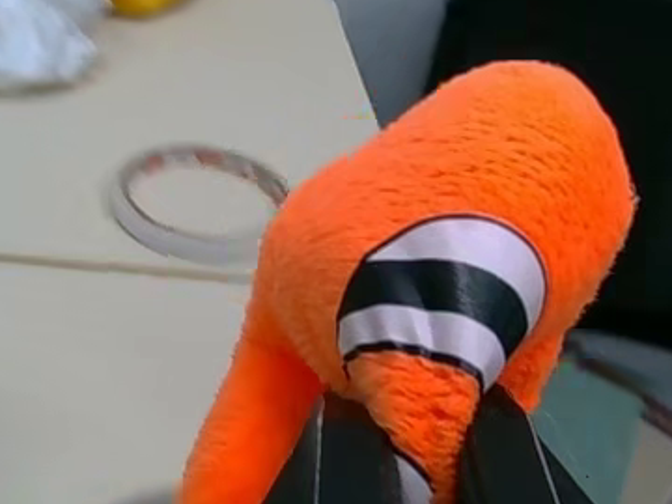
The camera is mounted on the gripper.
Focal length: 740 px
I'm trying to figure out if the orange plush toy at (443, 290) or point (542, 342) is closer to the camera. Which?
Answer:
The orange plush toy at (443, 290)
Estimate the true distance between point (447, 305) and point (406, 411).
Answer:
1.1 centimetres
Camera distance of point (159, 247)?
Answer:
35.1 centimetres
Estimate how far from the lens point (295, 420) is.
Answer:
9.5 centimetres
What distance is point (616, 189) from the camera at?
Answer:
9.1 centimetres
